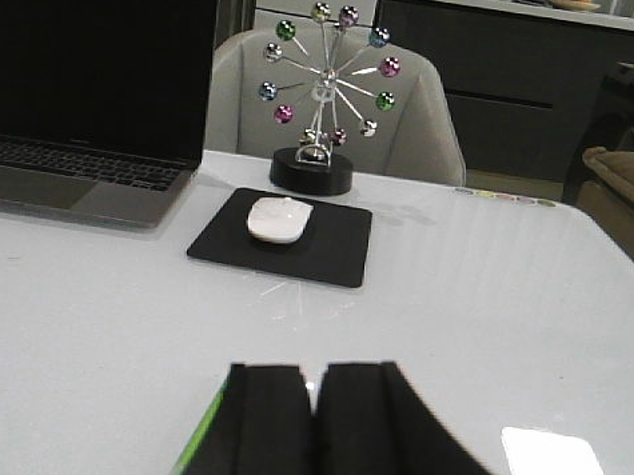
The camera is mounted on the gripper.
Operator: Does pixel x=199, y=267 or pixel x=208, y=176 sit farther from the camera?
Robot: Pixel x=208, y=176.
Operator: am i right that pixel x=76, y=300 is further from camera than pixel x=314, y=244
Robot: No.
Operator: What's the depth to pixel x=247, y=114?
Robot: 41.3 inches.
Operator: Would you say pixel x=418, y=106 sits under 61 inches away from the camera?
Robot: Yes.
Operator: Say how far pixel x=418, y=106 is from pixel x=11, y=16.
Robot: 22.5 inches.
Operator: Q: distance between pixel x=247, y=114 and pixel x=76, y=300?
Robot: 23.9 inches.
Operator: Would you say pixel x=11, y=16 lies more than 20 inches from where the camera is?
Robot: Yes.
